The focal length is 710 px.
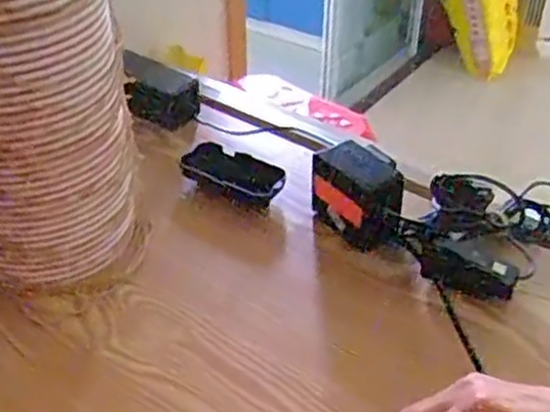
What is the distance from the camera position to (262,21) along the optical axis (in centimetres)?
283.0

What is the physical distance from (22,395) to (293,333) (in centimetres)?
21.7

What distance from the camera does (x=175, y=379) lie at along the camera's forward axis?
54.4 centimetres

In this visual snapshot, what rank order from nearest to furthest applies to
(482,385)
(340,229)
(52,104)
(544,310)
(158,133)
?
(482,385) < (52,104) < (544,310) < (340,229) < (158,133)

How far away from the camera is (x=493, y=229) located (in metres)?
0.645

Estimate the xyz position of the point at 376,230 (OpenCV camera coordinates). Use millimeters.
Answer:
(89, 21, 634)

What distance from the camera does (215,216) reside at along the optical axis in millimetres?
693

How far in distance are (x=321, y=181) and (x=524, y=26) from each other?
7.141 ft

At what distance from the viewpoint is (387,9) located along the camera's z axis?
235.0 centimetres

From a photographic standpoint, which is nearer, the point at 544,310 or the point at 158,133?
the point at 544,310

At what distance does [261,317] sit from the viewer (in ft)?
1.976

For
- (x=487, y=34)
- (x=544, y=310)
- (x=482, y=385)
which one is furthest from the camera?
(x=487, y=34)

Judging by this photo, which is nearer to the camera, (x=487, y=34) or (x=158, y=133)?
(x=158, y=133)

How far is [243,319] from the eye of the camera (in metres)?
0.601

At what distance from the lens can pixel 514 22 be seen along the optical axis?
2523 millimetres

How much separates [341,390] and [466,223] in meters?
0.203

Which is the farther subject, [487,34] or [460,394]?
[487,34]

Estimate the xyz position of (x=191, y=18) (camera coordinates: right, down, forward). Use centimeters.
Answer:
(-21.3, -47.6, 177.8)

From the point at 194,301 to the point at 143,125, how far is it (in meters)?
0.251

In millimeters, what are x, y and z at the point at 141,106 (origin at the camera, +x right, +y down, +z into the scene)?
(-152, -113, 794)

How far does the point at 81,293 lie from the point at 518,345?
0.363m

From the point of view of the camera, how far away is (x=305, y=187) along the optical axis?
2.354 ft

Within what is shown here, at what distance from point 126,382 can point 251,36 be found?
8.051 feet
